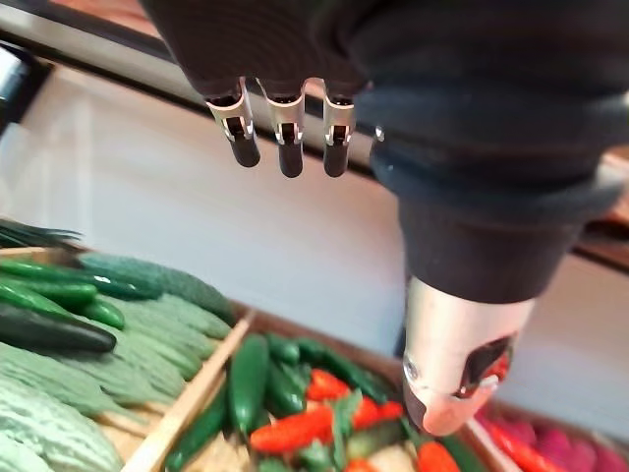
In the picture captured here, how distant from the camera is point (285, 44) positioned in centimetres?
7.1

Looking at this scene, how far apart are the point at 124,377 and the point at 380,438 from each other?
1.075ft

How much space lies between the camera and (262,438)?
308 millimetres

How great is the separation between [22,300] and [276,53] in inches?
16.45

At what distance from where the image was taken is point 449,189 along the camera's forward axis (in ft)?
0.21

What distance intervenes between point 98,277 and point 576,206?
1.752ft

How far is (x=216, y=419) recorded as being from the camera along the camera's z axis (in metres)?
0.33

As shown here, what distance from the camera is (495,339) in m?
0.09

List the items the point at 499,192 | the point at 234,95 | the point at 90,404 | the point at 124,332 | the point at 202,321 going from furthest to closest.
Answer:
1. the point at 202,321
2. the point at 124,332
3. the point at 90,404
4. the point at 234,95
5. the point at 499,192

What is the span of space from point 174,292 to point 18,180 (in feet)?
1.67

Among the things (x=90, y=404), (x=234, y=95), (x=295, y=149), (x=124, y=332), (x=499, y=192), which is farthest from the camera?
(x=124, y=332)

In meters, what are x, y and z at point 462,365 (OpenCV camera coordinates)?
(0.043, 0.037, 0.092)

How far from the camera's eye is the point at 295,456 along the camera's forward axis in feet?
1.03

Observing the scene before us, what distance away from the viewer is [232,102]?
0.425 ft

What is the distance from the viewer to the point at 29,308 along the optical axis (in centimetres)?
32.2

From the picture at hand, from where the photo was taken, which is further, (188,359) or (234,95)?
(188,359)

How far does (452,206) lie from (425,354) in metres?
0.06

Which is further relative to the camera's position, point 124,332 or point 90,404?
point 124,332

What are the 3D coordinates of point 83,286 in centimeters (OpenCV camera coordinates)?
(-31.5, 5.5, 39.1)

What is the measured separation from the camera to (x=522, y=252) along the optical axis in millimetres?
70

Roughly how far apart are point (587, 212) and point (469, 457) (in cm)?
46.6

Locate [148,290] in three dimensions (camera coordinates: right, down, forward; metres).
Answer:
(-0.264, 0.069, 0.452)

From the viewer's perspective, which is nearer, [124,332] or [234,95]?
[234,95]
